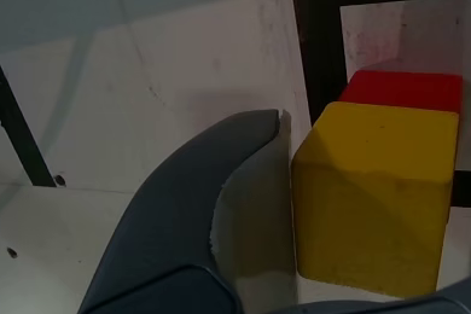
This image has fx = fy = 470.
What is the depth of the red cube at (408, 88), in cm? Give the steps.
Actual size ≈ 4.0 cm
Edge pixels: (349, 82), (463, 95)
Size in pixels = √((463 − 349)² + (95 − 82)²) = 115 px
Distance = focal length × actual size ÷ size in pixels = 470 × 4.0 ÷ 115 = 16.3 cm
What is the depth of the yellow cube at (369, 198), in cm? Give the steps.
Actual size ≈ 3.8 cm
Edge pixels: (292, 191), (449, 206)
Size in pixels = √((449 − 292)² + (206 − 191)²) = 158 px
Distance = focal length × actual size ÷ size in pixels = 470 × 3.8 ÷ 158 = 11.3 cm
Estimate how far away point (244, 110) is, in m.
0.21
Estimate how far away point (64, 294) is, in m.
0.35
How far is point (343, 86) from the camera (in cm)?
19.2
